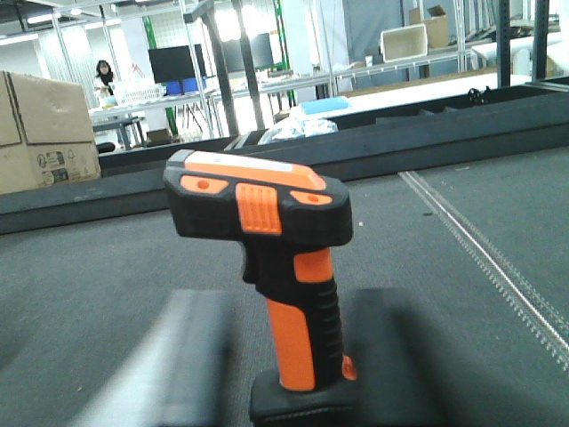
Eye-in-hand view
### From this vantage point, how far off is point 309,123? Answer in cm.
156.4 centimetres

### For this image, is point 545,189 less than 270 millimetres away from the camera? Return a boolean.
False

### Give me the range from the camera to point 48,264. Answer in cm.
66.7 centimetres

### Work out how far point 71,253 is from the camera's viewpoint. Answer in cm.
69.1 centimetres

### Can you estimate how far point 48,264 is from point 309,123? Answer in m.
1.071 metres

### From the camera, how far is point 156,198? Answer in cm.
82.5 centimetres

